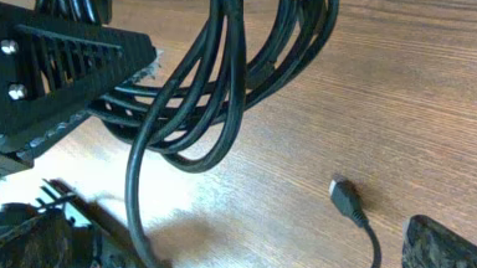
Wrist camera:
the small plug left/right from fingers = right: 8.9cm
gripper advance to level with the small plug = 19.7cm
